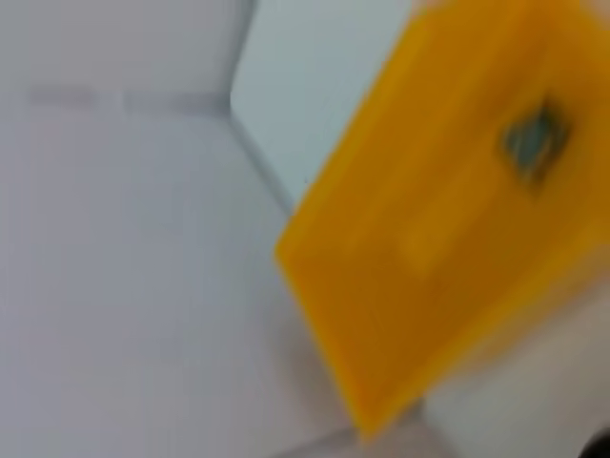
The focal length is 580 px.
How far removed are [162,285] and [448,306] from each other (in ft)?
0.71

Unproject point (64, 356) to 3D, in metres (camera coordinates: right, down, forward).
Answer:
(-0.150, 0.080, 0.377)

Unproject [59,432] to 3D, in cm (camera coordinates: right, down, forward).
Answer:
(-13.9, 11.7, 34.1)

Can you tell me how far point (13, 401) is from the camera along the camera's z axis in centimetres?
34.4

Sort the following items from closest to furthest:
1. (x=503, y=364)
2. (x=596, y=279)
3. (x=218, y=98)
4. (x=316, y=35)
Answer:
(x=596, y=279) → (x=503, y=364) → (x=316, y=35) → (x=218, y=98)

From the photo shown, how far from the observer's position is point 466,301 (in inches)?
16.74

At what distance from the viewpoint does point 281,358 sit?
440mm

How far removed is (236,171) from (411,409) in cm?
28.7

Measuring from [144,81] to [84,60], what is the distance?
6.6 centimetres

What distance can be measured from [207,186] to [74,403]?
253 mm

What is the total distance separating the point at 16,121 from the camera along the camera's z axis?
52.4 centimetres

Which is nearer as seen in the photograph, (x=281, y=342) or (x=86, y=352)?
(x=86, y=352)

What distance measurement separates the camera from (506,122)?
15.21 inches

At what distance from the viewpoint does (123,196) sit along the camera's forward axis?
505mm

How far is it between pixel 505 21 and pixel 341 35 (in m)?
0.22

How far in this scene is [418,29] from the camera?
0.29 m

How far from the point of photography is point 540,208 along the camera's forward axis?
0.38 meters

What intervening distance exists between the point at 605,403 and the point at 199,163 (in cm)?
40.1

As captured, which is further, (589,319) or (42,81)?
(42,81)

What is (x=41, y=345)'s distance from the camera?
0.38 metres

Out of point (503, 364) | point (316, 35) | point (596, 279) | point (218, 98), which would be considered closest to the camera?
point (596, 279)

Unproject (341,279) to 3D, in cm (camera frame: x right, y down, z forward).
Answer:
(3.0, 3.4, 40.9)
